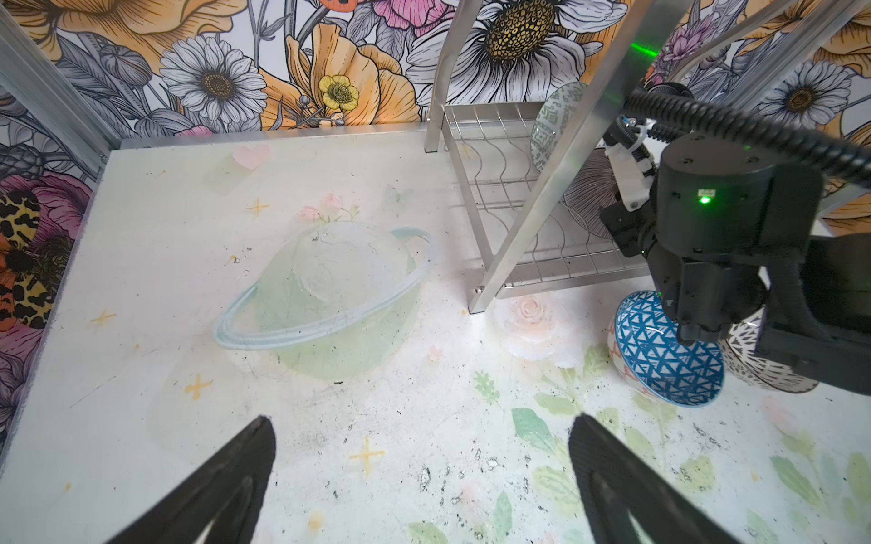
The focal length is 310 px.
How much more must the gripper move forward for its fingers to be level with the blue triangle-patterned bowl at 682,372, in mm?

194

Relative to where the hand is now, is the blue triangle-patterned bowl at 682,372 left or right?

right

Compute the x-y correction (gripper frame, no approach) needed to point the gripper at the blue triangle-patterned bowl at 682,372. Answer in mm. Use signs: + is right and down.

[299, 175]

